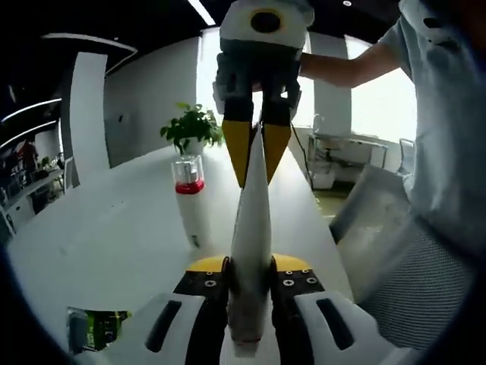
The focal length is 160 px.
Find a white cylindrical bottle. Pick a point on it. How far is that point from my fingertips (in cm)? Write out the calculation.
Where the fingertips would meet: pixel (243, 244), depth ≈ 12.4 cm
White cylindrical bottle: pixel (191, 206), depth ≈ 22.1 cm
Ahead = object depth - fingertip depth = 22.1 - 12.4 = 9.7 cm
Right of the fingertips ≈ -7.7 cm
Down from the fingertips ≈ -1.6 cm
Straight-line distance = sqrt(ahead^2 + right^2 + down^2) = sqrt(9.7^2 + (-7.7)^2 + (-1.6)^2) = 12.5 cm
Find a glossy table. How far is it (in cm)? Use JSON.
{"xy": [114, 236], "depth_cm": 26.6}
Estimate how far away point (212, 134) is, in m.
0.92
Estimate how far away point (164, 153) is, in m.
1.14
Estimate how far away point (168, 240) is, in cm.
28.3
